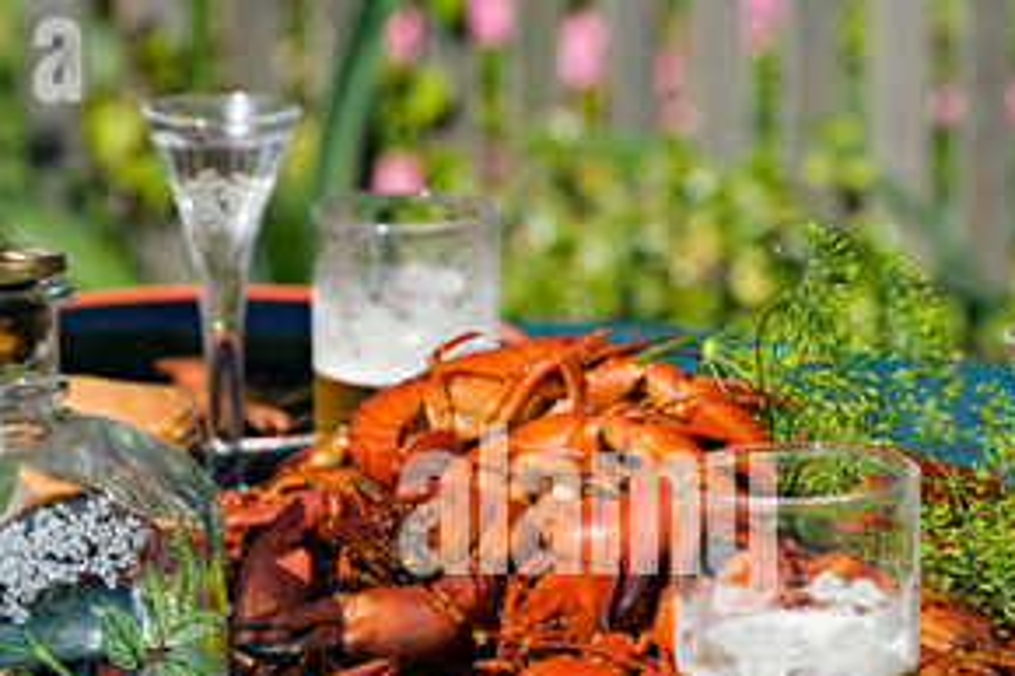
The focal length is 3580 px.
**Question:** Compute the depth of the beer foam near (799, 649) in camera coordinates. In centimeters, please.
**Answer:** Around 117.2 centimeters.

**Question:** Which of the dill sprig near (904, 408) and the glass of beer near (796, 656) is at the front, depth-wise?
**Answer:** The glass of beer.

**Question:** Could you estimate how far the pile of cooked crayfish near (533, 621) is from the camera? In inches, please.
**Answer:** Around 50.5 inches.

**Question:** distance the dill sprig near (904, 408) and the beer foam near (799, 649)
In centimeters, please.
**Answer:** Around 20.3 centimeters.

